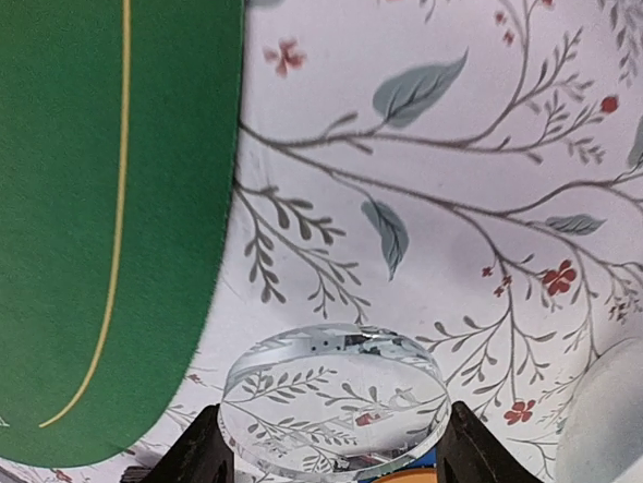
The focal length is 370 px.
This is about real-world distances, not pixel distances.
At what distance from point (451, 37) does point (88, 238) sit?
0.132m

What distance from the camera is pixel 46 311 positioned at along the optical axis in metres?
0.123

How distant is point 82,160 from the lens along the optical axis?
0.101 m

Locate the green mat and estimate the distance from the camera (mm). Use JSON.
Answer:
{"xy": [101, 193], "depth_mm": 105}

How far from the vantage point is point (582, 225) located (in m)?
0.115

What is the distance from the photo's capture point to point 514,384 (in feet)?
0.469

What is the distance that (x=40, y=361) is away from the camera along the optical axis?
133 mm

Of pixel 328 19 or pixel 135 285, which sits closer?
pixel 328 19

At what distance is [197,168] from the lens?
104 mm

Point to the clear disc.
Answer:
(335, 394)

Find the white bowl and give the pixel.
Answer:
[623, 412]

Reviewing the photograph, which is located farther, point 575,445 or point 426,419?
point 575,445

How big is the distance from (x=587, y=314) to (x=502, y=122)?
0.095m

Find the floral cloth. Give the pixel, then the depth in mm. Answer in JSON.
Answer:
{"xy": [471, 171], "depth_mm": 107}

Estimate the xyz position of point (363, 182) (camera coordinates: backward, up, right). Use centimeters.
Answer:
(-10.8, 1.7, 1.2)

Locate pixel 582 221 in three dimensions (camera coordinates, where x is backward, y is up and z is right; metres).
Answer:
(-0.114, 0.007, 0.097)

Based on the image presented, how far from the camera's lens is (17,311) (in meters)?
0.123

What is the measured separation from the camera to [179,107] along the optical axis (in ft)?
0.317

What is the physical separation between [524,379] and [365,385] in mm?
103

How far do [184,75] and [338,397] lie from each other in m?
0.095

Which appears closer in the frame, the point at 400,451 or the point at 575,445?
the point at 400,451
